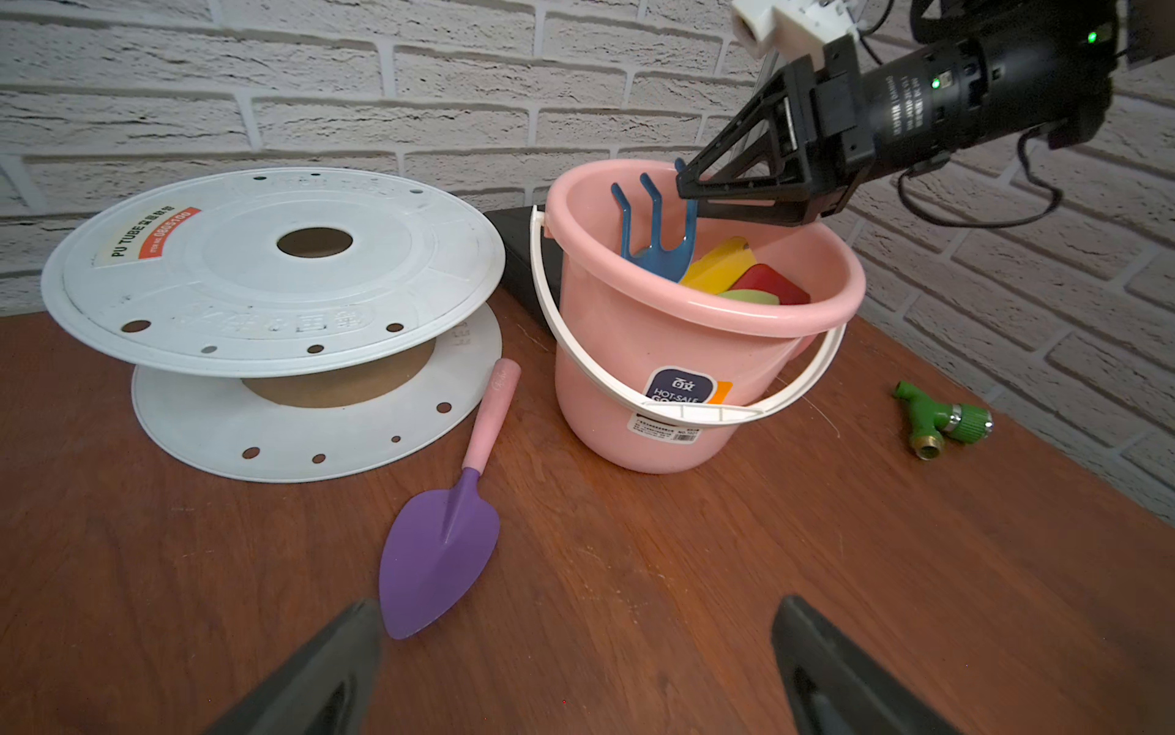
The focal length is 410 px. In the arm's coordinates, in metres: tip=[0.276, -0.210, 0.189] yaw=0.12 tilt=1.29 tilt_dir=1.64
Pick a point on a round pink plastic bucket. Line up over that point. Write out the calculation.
Round pink plastic bucket: pixel (667, 356)
Where the gripper would land: below the image
Error right in the image ≈ 0.063 m
Error up in the image ≈ 0.154 m
Image right, in the arm's axes = (cos(yaw), sin(yaw)) = (cos(0.12), sin(0.12)) = (0.993, 0.120)
Image up, in the arm's axes = (-sin(yaw), cos(yaw)) = (-0.120, 0.993)
Move = error right * image right + error up * image up = 0.063 * (0.993, 0.120) + 0.154 * (-0.120, 0.993) = (0.044, 0.160) m
Goal = tip + move = (0.276, -0.210) + (0.044, 0.160) = (0.320, -0.050) m
Distance to move = sqrt(0.044^2 + 0.160^2) = 0.166 m
Lined up before moving (within 0.02 m)? 0.166 >= 0.02, so no
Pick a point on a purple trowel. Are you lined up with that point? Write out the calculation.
Purple trowel: pixel (442, 537)
Where the gripper would land: below the image
Error right in the image ≈ -0.062 m
Error up in the image ≈ 0.101 m
Image right, in the arm's axes = (cos(yaw), sin(yaw)) = (cos(0.12), sin(0.12)) = (0.993, 0.120)
Image up, in the arm's axes = (-sin(yaw), cos(yaw)) = (-0.120, 0.993)
Move = error right * image right + error up * image up = -0.062 * (0.993, 0.120) + 0.101 * (-0.120, 0.993) = (-0.074, 0.093) m
Goal = tip + move = (0.276, -0.210) + (-0.074, 0.093) = (0.202, -0.117) m
Distance to move = sqrt((-0.074)^2 + 0.093^2) = 0.119 m
Lined up (within 0.02 m)? 0.119 >= 0.02, so no
